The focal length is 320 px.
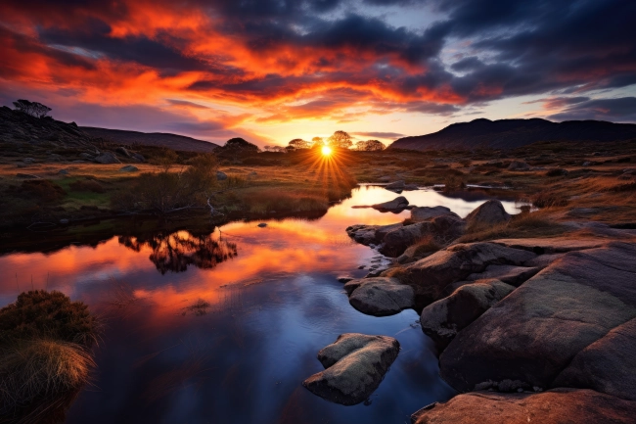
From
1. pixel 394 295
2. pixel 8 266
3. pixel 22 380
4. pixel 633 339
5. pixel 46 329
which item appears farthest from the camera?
pixel 8 266

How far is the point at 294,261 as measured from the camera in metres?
23.8

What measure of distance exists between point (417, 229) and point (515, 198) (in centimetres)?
3120

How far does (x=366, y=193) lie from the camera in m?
64.4

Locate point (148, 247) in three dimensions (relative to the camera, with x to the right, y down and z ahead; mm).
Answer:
(-14840, 3079, 28016)

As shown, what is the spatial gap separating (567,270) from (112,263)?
2712cm

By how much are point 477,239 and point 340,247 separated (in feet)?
36.3

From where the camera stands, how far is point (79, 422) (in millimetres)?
9703

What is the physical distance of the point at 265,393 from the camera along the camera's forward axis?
10.7 meters

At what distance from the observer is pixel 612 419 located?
592 centimetres

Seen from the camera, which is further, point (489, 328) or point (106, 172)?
point (106, 172)

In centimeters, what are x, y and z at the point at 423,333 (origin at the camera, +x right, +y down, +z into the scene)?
(455, 525, 1387)

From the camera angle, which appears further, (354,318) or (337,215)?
(337,215)

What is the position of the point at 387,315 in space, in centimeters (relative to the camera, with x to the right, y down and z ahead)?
(339, 502, 1551)

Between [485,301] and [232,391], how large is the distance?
956cm

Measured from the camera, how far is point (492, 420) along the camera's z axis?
6.95 metres

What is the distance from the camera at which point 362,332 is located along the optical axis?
555 inches

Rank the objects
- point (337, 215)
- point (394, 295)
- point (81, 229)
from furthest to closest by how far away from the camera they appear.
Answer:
point (337, 215), point (81, 229), point (394, 295)

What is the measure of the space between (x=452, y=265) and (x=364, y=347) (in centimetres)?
646

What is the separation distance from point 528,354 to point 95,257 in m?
28.4

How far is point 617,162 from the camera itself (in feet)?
208

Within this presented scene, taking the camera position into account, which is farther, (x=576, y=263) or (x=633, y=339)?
(x=576, y=263)

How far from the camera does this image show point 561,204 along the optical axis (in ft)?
90.4
